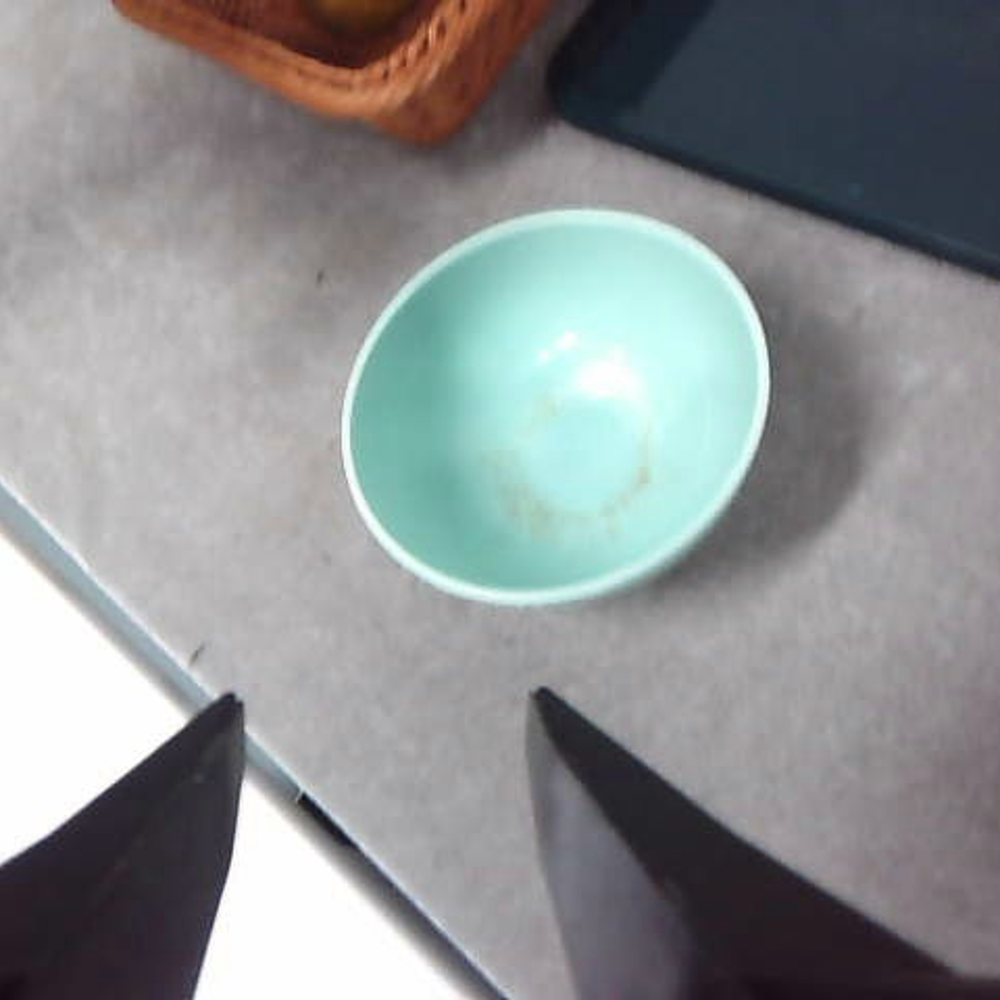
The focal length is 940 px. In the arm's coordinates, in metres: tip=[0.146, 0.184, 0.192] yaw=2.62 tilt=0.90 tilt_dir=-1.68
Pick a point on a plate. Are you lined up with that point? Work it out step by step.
Plate: at (823, 107)
Going straight down, the gripper lands at: (655, 836)
Gap right in the picture ≈ 0.081 m
Gap up in the picture ≈ 0.226 m
Picture right, in the arm's axes = (cos(yaw), sin(yaw)) = (cos(2.62), sin(2.62)) = (-0.867, 0.498)
Picture up, in the arm's axes = (-sin(yaw), cos(yaw)) = (-0.498, -0.867)
Move = gap right * picture right + gap up * picture up = 0.081 * (-0.867, 0.498) + 0.226 * (-0.498, -0.867) = (-0.183, -0.156) m
Goal = tip + move = (0.146, 0.184) + (-0.183, -0.156) = (-0.037, 0.028) m
Length of the move = sqrt((-0.183)^2 + (-0.156)^2) = 0.240 m
Lined up (within 0.02 m)? 0.240 >= 0.02, so no
